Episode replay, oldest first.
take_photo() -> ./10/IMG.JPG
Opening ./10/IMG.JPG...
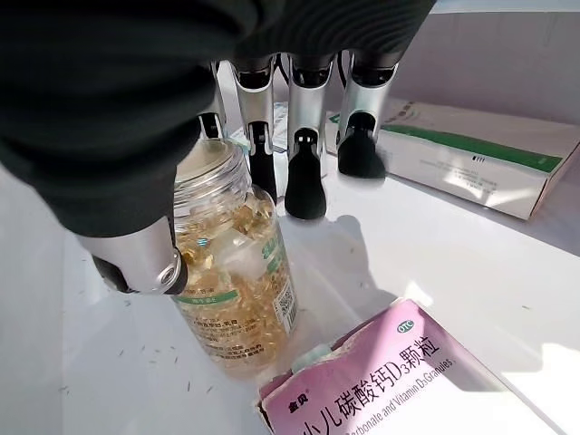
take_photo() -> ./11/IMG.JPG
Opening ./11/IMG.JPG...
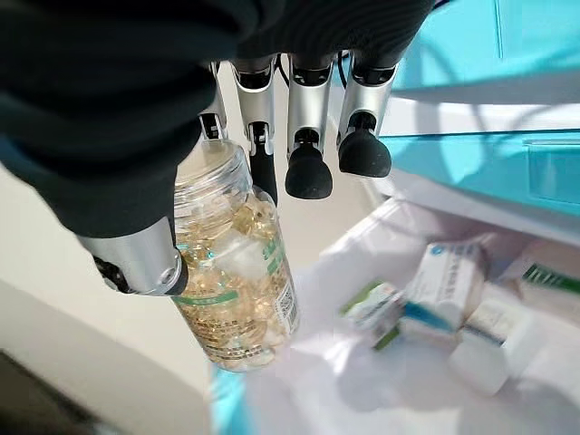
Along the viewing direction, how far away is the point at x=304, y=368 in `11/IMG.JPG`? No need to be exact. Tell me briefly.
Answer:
Roughly 13in.
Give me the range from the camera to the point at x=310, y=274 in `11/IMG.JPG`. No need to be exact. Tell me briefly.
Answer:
Roughly 14in.
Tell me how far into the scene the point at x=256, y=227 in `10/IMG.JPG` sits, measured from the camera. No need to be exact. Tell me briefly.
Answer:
I'd estimate 5in.
